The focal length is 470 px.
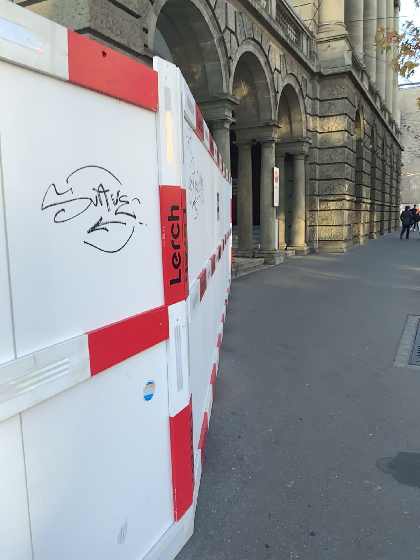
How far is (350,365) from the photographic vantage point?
4.46 metres

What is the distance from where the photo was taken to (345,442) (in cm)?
305

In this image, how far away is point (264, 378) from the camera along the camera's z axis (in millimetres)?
4168

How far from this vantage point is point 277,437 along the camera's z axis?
10.2 feet

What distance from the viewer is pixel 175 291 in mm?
2053

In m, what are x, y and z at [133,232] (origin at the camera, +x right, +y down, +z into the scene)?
(-0.29, -0.16, 1.77)

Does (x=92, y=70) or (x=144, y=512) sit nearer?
(x=92, y=70)

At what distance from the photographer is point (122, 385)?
1.74 m

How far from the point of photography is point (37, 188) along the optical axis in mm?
1326

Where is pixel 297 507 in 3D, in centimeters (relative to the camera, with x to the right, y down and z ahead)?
(45, 120, 239)

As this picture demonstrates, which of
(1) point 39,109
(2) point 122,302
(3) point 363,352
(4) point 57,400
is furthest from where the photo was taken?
(3) point 363,352

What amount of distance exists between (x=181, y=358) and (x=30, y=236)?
3.27ft

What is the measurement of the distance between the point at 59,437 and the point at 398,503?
1.88m

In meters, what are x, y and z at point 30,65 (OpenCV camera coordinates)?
(-0.49, -0.57, 1.29)

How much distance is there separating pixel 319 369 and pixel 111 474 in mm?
3015

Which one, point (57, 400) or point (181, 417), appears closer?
point (57, 400)

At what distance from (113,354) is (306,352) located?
3503mm

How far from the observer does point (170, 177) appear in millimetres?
2039

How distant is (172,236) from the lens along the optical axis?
7.03 feet

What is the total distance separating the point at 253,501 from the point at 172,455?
67 cm

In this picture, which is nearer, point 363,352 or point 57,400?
point 57,400

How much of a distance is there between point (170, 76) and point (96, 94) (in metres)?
0.49

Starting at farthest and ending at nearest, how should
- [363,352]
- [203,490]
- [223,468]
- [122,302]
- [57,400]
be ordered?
[363,352] → [223,468] → [203,490] → [122,302] → [57,400]
